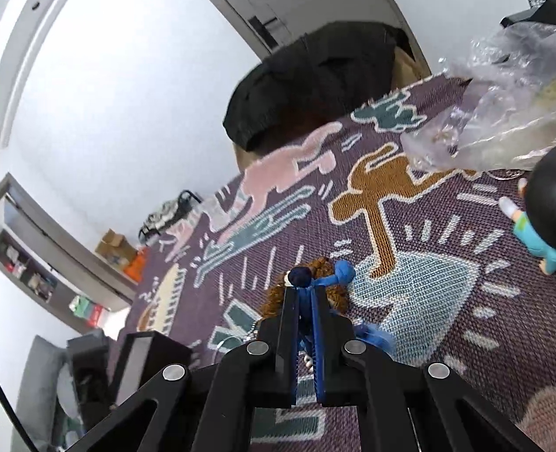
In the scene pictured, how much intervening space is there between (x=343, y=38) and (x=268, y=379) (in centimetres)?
64.9

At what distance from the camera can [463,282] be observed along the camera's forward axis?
163 millimetres

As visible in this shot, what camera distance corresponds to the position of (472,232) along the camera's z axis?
0.181 meters

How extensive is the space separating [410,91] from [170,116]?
167.7 cm

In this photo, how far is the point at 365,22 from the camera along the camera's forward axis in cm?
48.3

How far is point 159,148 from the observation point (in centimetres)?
179.4

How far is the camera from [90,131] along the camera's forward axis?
5.453 feet

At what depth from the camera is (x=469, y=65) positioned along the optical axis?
0.647 feet

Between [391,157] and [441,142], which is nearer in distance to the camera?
[441,142]

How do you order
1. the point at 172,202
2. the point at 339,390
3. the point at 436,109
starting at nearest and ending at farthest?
the point at 339,390, the point at 436,109, the point at 172,202

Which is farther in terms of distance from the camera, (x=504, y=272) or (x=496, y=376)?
(x=504, y=272)

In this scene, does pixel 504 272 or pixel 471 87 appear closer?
pixel 504 272

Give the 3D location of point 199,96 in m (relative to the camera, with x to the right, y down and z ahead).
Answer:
(-0.518, -0.829, 1.553)

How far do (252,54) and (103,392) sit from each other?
168.6 centimetres

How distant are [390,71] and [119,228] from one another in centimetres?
260.1

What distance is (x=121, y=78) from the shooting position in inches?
56.06

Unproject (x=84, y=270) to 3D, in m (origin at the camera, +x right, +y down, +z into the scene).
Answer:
(-2.177, 0.483, 2.428)

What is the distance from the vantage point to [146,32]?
1.237m

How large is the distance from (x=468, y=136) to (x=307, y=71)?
1.663 ft

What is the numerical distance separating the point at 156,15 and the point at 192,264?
1648 mm

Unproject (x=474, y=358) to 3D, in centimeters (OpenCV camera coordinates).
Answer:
(12.3, 8.6, 12.4)

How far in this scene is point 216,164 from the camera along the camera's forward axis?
188.3 cm

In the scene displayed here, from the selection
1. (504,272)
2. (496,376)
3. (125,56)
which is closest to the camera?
(496,376)
